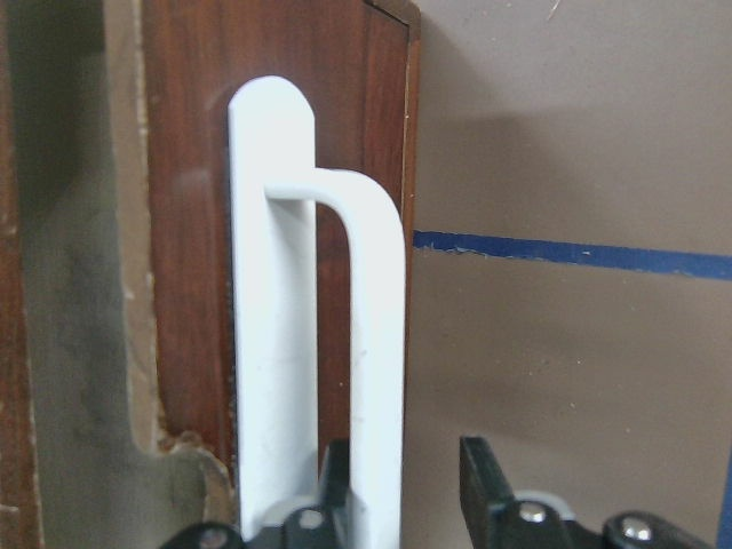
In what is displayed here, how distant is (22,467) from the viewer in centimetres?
13.0

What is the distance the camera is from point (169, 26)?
0.116 metres

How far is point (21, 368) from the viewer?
0.128 m

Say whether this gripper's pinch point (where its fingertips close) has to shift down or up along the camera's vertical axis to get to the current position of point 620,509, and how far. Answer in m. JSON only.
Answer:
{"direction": "down", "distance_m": 0.051}

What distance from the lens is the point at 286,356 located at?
0.137 metres

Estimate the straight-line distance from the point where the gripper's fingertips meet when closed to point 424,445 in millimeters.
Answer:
148

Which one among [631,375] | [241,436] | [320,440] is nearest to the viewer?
[241,436]

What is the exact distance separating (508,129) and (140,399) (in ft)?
0.672

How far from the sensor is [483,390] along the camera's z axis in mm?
278

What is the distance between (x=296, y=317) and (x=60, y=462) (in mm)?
73

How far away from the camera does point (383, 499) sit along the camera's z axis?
129 millimetres

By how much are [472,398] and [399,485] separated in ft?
0.506

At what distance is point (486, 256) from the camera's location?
0.270 m

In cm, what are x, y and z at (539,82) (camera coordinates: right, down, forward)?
(8.0, -9.0, 24.6)

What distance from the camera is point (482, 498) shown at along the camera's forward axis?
0.124m

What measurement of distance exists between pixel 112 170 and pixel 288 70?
5.9cm

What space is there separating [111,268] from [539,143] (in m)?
0.196

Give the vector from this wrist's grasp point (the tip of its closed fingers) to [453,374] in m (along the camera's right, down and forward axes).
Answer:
(0.034, -0.005, 0.126)

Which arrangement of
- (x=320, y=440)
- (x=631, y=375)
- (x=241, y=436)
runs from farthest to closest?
1. (x=631, y=375)
2. (x=320, y=440)
3. (x=241, y=436)

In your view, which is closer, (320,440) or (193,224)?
(193,224)

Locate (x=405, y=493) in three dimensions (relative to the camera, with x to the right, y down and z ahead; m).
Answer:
(0.022, 0.127, 0.311)

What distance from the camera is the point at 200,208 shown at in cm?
12.7

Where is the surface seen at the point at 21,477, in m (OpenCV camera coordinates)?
(-0.086, 0.050, 0.130)

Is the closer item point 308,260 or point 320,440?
point 308,260

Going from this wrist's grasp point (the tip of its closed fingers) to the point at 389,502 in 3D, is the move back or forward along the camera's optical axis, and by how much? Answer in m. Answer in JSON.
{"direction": "back", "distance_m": 0.030}

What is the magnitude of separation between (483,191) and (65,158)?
0.192m

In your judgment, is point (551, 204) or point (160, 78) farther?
point (551, 204)
